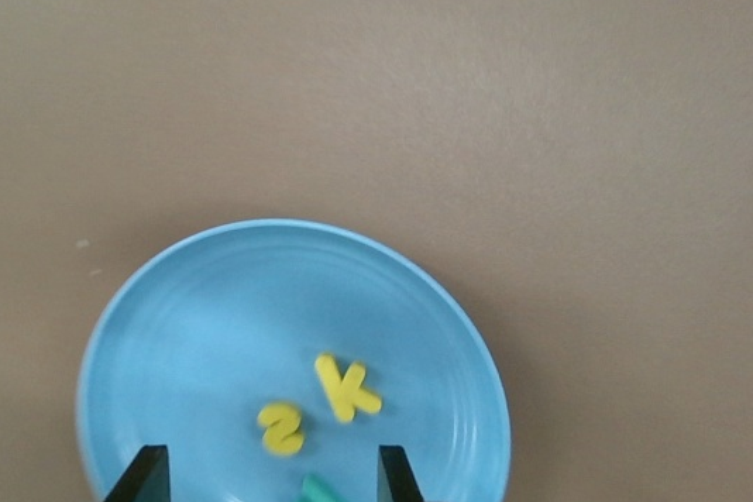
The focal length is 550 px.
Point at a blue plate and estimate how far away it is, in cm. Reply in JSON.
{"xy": [215, 332], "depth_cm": 26.2}
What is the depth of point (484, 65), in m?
0.232
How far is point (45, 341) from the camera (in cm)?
28.7
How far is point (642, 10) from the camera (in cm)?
21.9
